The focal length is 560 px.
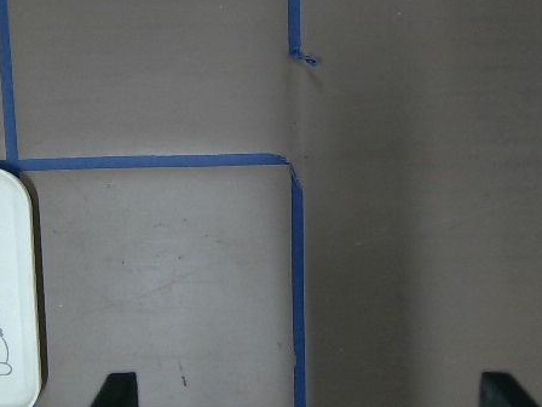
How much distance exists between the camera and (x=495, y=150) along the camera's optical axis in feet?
1.54

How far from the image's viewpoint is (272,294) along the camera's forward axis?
489 millimetres

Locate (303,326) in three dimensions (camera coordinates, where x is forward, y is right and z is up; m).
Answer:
(0.493, 0.028, -0.107)

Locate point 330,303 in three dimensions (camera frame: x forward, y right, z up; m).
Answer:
(0.490, 0.052, -0.086)

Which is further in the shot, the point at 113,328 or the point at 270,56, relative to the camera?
the point at 113,328

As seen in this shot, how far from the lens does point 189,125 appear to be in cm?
46.8

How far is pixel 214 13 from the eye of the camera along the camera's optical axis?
1.488 ft

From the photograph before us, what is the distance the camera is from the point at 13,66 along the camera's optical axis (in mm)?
461

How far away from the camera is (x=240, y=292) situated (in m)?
0.49

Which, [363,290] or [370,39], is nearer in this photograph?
[370,39]

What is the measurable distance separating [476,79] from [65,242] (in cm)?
37.2

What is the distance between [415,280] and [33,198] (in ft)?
1.10

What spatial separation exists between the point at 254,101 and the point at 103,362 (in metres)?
0.26

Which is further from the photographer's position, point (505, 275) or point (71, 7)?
point (505, 275)

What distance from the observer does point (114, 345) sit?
0.50 meters

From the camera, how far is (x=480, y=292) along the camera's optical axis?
48.8 centimetres

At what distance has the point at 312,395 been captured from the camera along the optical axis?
50.3cm

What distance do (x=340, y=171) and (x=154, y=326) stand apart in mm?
210

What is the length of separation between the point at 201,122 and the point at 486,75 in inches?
9.44

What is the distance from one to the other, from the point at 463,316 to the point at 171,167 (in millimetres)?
283

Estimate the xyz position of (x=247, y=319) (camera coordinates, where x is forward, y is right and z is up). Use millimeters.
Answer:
(493, -21, -100)
